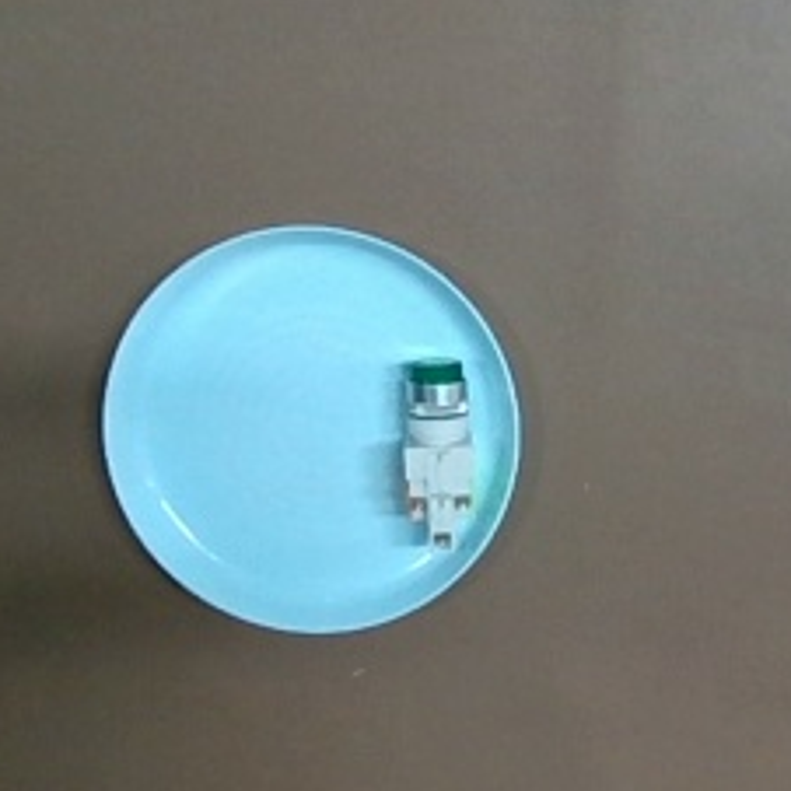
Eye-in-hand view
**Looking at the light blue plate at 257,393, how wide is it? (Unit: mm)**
roughly 186 mm

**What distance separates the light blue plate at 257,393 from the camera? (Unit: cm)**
roughly 61.0 cm

